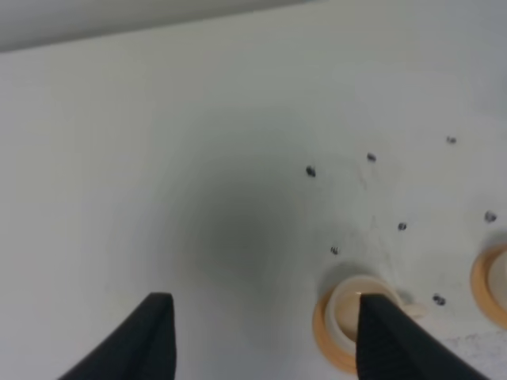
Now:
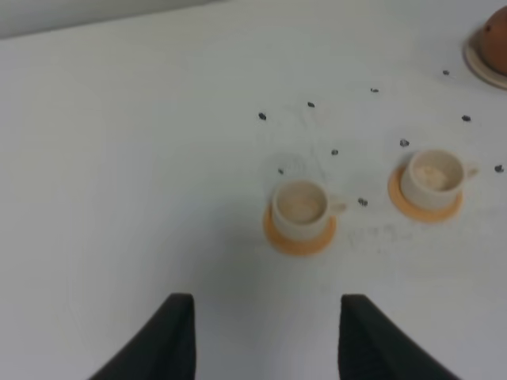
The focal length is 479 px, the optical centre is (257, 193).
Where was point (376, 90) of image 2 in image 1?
[453, 140]
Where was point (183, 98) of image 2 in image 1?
[214, 144]
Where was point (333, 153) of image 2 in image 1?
[400, 227]
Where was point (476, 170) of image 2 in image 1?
out of view
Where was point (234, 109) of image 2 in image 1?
[277, 161]
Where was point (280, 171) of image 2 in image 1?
[334, 250]
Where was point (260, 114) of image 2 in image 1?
[308, 168]
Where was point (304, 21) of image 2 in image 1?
[364, 45]
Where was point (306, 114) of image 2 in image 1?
[367, 171]
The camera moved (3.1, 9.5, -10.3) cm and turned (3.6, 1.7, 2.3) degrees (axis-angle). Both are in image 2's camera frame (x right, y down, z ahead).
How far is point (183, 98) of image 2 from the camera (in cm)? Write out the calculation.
In image 1: (214, 144)
Lens distortion: small
With the camera's turn undone = (214, 144) rotated by (-3.6, -1.7, -2.3) degrees = (199, 176)
Parallax in y = 176 - 98 = 78 px
Pixels from centre = 176 - 193 = -17 px
Depth = (focal length × move down - pixels from centre × move ahead) / parallax = (479 × 9.5 - (-17) × (-10.3)) / 78 = (4550.5 - 175.1) / 78 = 4375.4 / 78 = 56.1 cm
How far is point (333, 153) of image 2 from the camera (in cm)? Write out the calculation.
In image 1: (400, 227)
Lens distortion: small
With the camera's turn undone = (400, 227) rotated by (-3.6, -1.7, -2.3) degrees = (387, 252)
Parallax in y = 252 - 153 = 99 px
Pixels from centre = 252 - 193 = 59 px
Depth = (focal length × move down - pixels from centre × move ahead) / parallax = (479 × 9.5 - 59 × (-10.3)) / 99 = (4550.5 - (-607.7)) / 99 = 5158.2 / 99 = 52.1 cm
